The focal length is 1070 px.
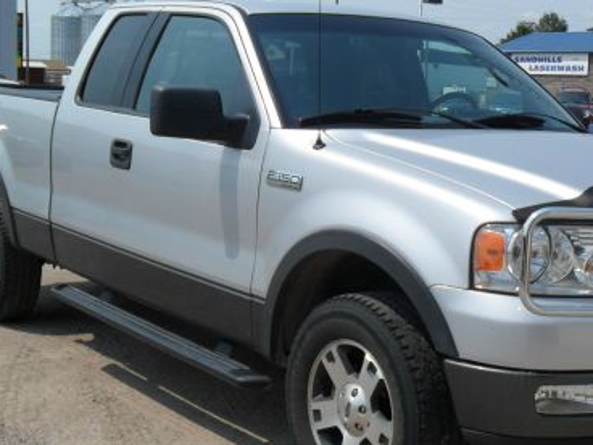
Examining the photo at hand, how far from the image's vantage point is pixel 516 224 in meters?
3.46

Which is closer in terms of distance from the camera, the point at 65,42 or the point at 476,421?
the point at 476,421

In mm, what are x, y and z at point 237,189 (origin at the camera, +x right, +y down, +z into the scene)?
(-249, -140, 4594)

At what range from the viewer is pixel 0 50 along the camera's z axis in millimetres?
18703

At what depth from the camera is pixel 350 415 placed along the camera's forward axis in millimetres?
3993

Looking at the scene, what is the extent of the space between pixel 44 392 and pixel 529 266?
313 centimetres

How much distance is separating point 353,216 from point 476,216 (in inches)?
22.7

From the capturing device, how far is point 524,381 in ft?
11.2

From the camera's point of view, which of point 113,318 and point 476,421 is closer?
point 476,421

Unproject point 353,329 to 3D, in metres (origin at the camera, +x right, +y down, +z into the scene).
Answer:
(0.21, 0.39, 3.90)

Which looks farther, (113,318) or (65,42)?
(65,42)

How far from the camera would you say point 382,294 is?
3972mm

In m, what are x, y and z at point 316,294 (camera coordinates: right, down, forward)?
(0.08, 0.30, 4.46)

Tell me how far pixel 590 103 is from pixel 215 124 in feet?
133

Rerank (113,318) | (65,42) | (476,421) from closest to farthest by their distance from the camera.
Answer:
1. (476,421)
2. (113,318)
3. (65,42)

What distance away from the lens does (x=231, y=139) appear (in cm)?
457

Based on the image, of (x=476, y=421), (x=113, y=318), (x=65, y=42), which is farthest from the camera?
(x=65, y=42)

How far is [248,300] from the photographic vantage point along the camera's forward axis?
4.53 meters

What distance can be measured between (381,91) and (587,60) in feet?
185

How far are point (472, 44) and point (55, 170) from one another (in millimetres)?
2415

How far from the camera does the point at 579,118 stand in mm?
5546

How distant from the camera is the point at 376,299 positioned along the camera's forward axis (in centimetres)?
392

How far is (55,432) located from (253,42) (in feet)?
6.55
